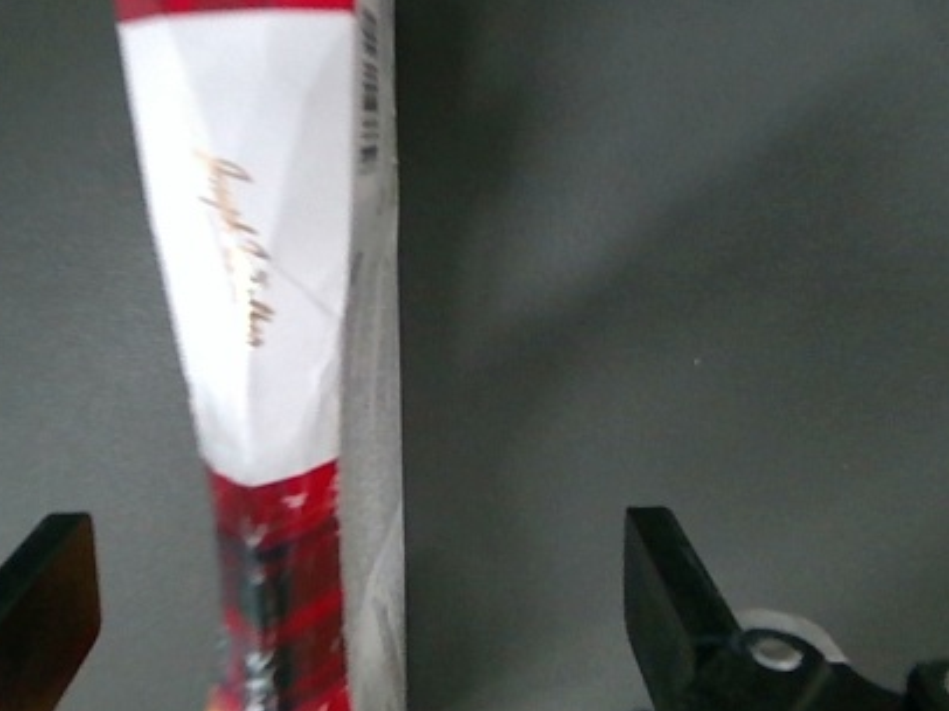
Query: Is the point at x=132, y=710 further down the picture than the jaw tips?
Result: yes
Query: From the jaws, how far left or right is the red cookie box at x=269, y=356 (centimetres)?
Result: left: 1.2 centimetres
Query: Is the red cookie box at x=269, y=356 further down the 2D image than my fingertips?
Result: no
